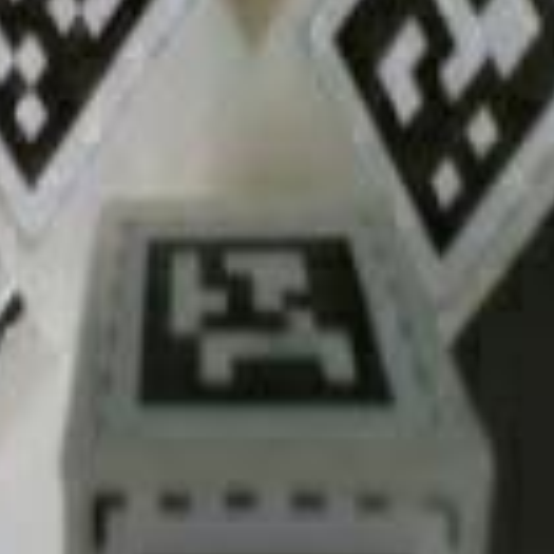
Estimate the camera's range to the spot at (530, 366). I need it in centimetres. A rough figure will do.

I'd estimate 21 centimetres.

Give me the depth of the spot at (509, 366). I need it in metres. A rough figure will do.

That's 0.21 metres.

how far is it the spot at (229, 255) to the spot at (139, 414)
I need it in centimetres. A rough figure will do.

roughly 2 centimetres

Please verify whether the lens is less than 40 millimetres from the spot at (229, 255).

Nope

